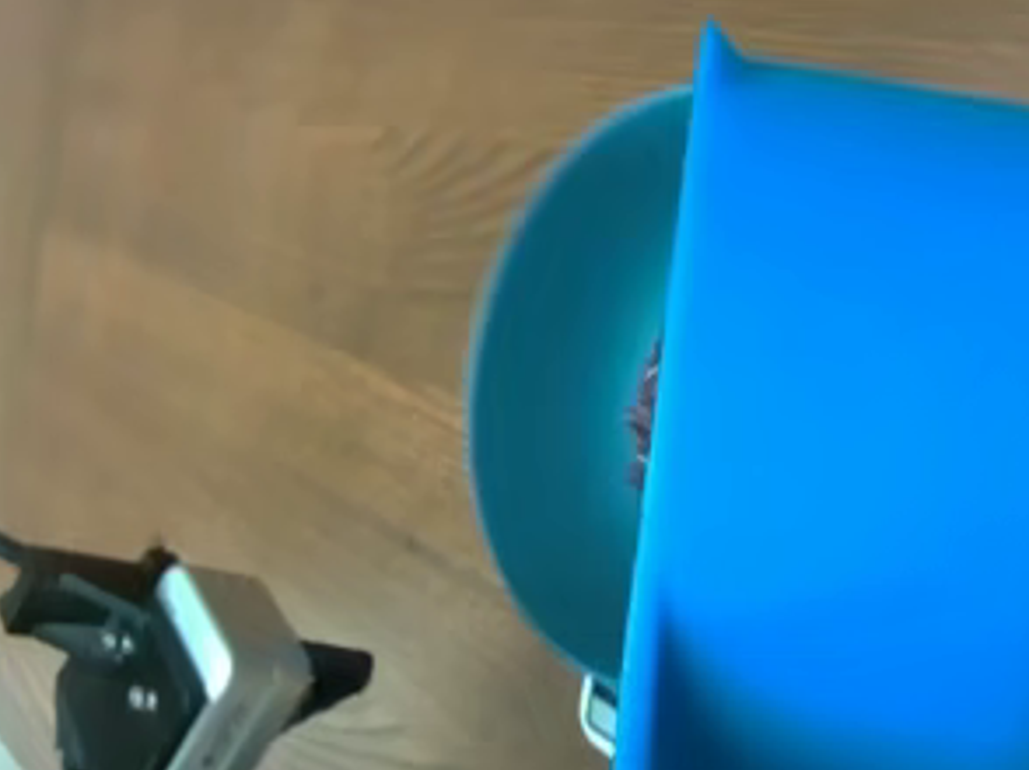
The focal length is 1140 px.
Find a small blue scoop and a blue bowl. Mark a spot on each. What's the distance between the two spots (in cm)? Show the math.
Small blue scoop: pixel (911, 481), depth ≈ 9.6 cm
Blue bowl: pixel (572, 316), depth ≈ 38.1 cm
Offset across the image ≈ 7.9 cm
Depth offset = 38.1 - 9.6 = 28.5 cm
Total distance = √(offset across the image² + depth offset²) = √(7.9² + 28.5²) = 29.6 cm
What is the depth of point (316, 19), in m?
0.641
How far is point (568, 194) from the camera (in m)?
0.351
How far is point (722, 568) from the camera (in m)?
0.094
